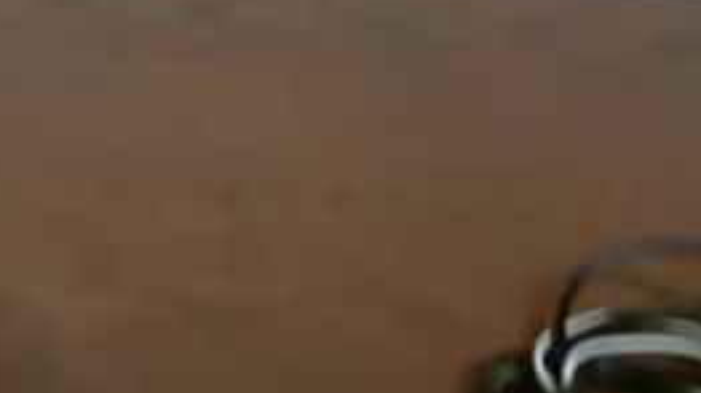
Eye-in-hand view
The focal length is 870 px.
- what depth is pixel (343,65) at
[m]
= 0.491
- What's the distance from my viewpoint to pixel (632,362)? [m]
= 0.346
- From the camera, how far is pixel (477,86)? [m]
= 0.500
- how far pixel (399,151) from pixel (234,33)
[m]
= 0.132
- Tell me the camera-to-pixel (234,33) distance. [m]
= 0.498
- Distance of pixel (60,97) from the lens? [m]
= 0.415
